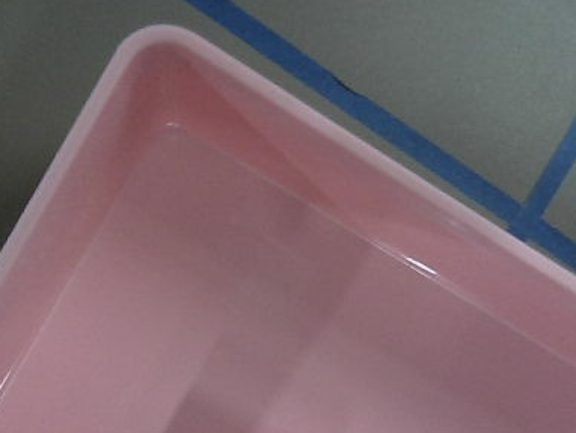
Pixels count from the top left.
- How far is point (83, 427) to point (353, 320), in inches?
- 4.6 in
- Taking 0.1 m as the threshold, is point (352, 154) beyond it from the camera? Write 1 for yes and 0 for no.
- 1
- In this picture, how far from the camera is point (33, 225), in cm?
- 17.3 cm
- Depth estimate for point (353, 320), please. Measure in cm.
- 28.9 cm
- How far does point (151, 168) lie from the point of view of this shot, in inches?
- 10.8 in
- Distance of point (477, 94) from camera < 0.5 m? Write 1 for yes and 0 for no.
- 1
